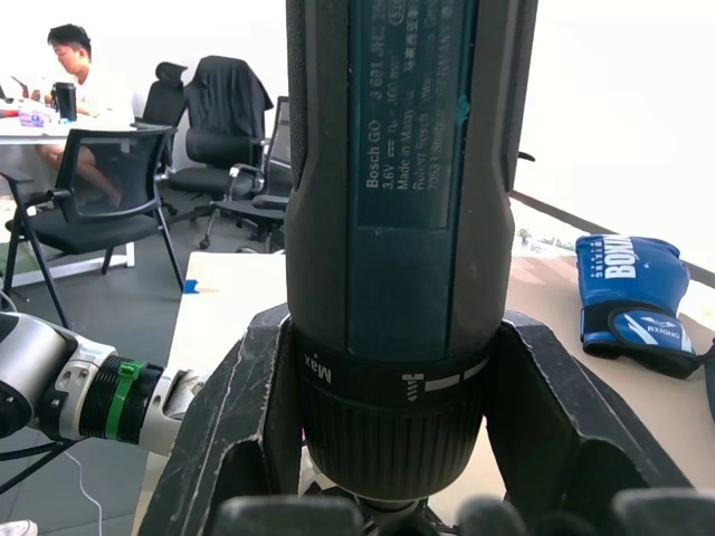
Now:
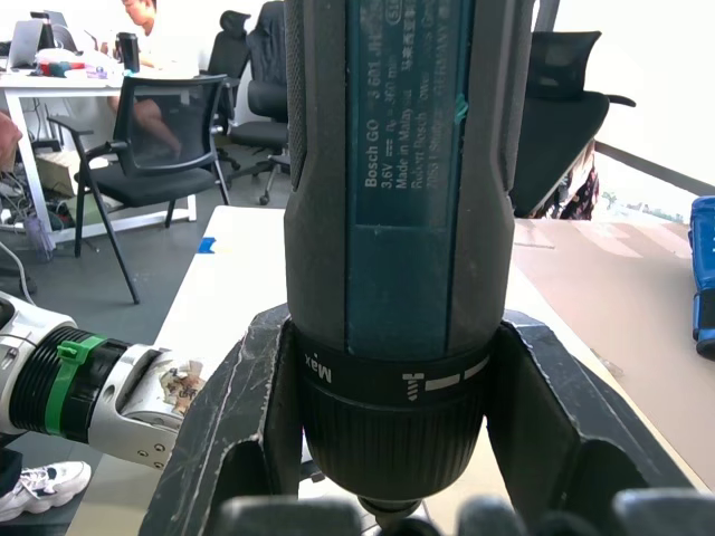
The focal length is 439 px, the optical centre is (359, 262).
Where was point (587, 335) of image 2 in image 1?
hidden
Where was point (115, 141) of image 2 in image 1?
[58, 189]
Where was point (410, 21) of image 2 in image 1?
on the gripper
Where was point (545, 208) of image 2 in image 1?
hidden
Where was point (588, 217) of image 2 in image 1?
hidden
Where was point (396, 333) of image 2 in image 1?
moved
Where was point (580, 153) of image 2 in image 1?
hidden
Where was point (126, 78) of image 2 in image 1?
[71, 129]
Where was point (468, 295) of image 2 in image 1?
on the gripper
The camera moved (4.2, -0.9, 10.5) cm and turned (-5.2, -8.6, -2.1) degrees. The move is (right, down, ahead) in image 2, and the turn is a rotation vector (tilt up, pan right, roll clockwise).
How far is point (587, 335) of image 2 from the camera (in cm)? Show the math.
In image 1: hidden, so can't triangulate
Depth by eye ≈ 43.6 cm
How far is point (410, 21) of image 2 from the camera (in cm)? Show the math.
In image 1: it moves with the camera, so can't triangulate
Depth by eye ≈ 5.6 cm
